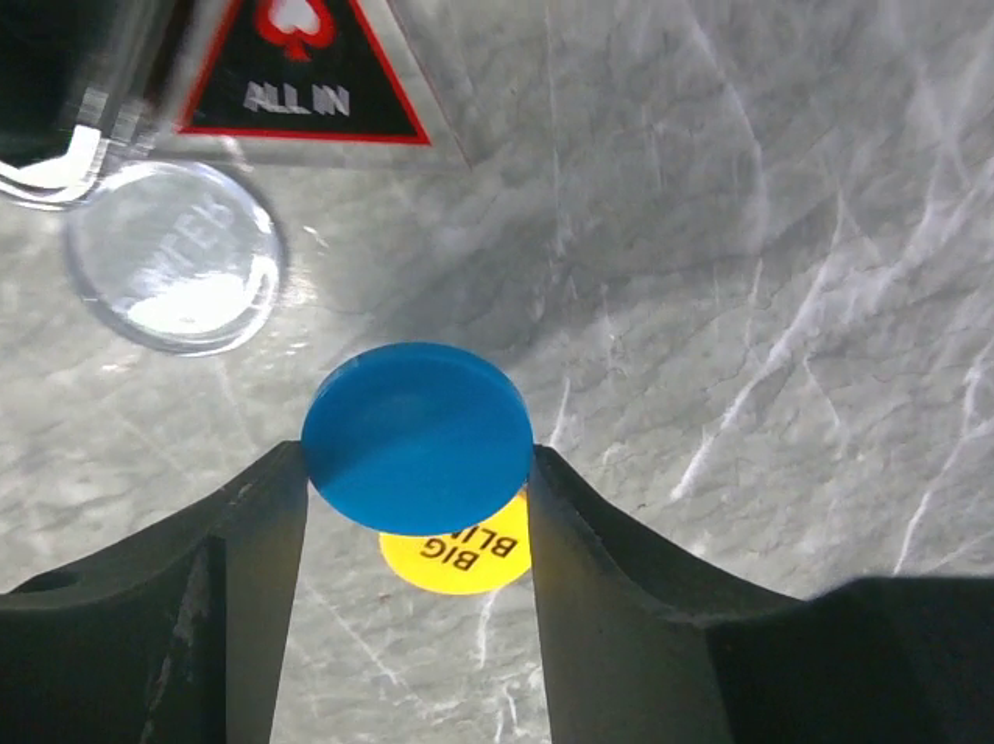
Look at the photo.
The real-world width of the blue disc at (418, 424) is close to 4.9 centimetres.
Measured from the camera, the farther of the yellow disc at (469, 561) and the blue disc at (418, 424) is the yellow disc.
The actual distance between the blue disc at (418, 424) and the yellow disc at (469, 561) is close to 9.0 centimetres.
